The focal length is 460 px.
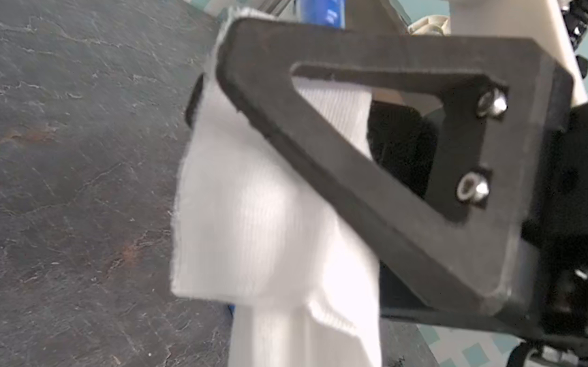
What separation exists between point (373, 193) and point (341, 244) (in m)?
0.013

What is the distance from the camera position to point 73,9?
1.560 feet

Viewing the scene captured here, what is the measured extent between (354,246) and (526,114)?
53mm

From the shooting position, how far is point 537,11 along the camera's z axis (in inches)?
5.81

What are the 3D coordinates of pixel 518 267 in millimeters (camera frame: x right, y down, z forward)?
(52, 18, 100)

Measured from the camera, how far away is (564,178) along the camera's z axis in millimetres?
111

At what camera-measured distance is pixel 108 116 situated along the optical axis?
41.5 centimetres

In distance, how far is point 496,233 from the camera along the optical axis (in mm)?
102

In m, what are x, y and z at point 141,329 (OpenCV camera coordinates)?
(-0.100, 0.092, 0.302)

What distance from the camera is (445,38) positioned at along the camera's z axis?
113 millimetres

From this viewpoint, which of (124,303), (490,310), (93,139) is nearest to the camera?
(490,310)

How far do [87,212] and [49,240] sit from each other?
39mm

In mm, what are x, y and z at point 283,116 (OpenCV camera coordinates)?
(-2, -13, 101)

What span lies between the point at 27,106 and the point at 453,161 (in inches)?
13.18

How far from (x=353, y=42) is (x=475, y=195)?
4.4cm

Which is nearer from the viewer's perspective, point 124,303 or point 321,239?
point 321,239

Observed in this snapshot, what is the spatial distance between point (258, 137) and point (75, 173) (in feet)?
0.931

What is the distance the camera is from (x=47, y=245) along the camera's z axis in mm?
294

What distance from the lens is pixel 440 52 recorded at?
0.112 m

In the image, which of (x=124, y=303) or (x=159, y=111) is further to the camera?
(x=159, y=111)

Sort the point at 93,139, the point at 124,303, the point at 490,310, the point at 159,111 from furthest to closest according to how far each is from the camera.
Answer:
the point at 159,111 > the point at 93,139 > the point at 124,303 > the point at 490,310

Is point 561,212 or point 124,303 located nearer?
point 561,212

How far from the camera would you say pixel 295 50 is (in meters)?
0.104
